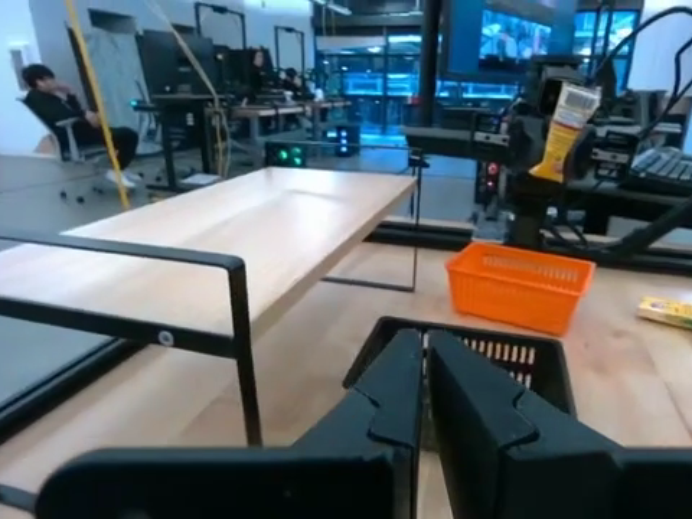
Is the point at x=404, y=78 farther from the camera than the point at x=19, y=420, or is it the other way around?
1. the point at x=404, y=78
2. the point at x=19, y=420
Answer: 1.
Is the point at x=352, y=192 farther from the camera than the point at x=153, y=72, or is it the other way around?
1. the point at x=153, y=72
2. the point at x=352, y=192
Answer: 1.
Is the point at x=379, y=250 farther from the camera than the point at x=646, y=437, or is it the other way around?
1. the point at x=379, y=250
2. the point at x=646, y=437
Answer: 1.
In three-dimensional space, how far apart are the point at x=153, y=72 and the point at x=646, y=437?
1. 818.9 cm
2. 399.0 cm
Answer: 2.
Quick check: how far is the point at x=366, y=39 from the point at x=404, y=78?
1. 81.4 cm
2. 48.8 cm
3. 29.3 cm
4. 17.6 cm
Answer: 2.
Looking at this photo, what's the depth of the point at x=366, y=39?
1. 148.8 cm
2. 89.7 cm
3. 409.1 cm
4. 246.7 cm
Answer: 3.
